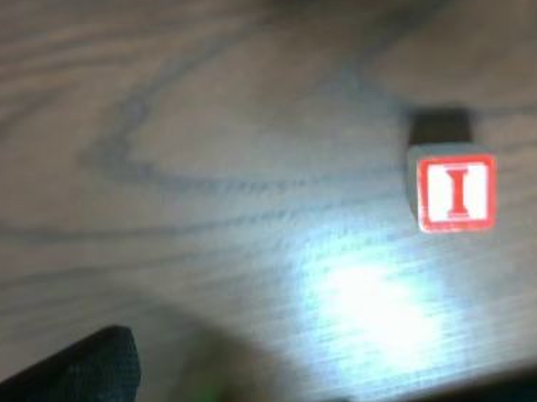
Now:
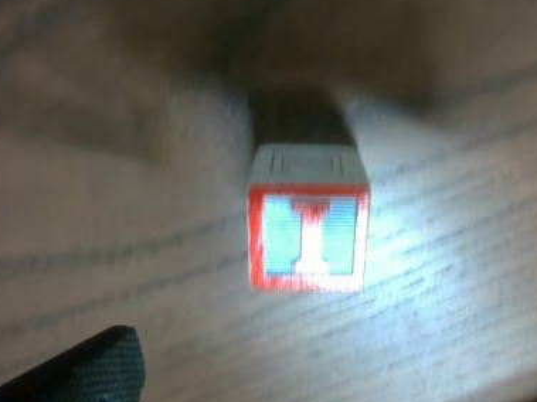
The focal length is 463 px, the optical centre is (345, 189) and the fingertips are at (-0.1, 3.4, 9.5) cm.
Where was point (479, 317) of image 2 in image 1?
[499, 283]
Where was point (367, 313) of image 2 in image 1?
[420, 264]
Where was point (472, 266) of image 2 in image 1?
[498, 240]
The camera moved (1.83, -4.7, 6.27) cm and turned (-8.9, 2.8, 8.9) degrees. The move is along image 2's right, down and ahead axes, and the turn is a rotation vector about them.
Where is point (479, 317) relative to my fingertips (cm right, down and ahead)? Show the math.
In image 1: (499, 283)
Lens distortion: small
Without the rotation = (499, 283) rotated by (8.9, -2.8, -8.9) degrees = (479, 187)
Parallax in y = 187 - 317 = -130 px
Pixels from centre = 187 - 189 = -2 px
Depth = (focal length × move down - pixels from centre × move ahead) / parallax = (463 × (-4.7) - (-2) × 6.27) / (-130) = (-2176.1 - (-12.54)) / (-130) = -2163.56 / (-130) = 16.6 cm
Right of the camera = (x - centre x) × depth / focal length = (479 - 345) × 16.6 / 463 = 4.8 cm
Down from the camera = (y - centre y) × depth / focal length = (317 - 189) × 16.6 / 463 = 4.6 cm
From the fingertips = (right, down, depth) - fingertips = (4.8, 4.6, 16.6) - (-0.1, 3.4, 9.5) = (4.9, 1.2, 7.1) cm
Is that point where the fingertips would close? no
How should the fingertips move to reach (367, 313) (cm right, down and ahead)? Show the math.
In image 1: (420, 264)
Lens distortion: small
Without the rotation = (420, 264) rotated by (8.9, -2.8, -8.9) degrees = (401, 181)
Parallax in y = 181 - 313 = -132 px
Pixels from centre = 181 - 189 = -8 px
Depth = (focal length × move down - pixels from centre × move ahead) / parallax = (463 × (-4.7) - (-8) × 6.27) / (-132) = (-2176.1 - (-50.16)) / (-132) = -2125.94 / (-132) = 16.1 cm
Right of the camera = (x - centre x) × depth / focal length = (367 - 345) × 16.1 / 463 = 0.8 cm
Down from the camera = (y - centre y) × depth / focal length = (313 - 189) × 16.1 / 463 = 4.3 cm
From the fingertips = (right, down, depth) - fingertips = (0.8, 4.3, 16.1) - (-0.1, 3.4, 9.5) = (0.9, 0.9, 6.6) cm
Is that point where the fingertips would close? no
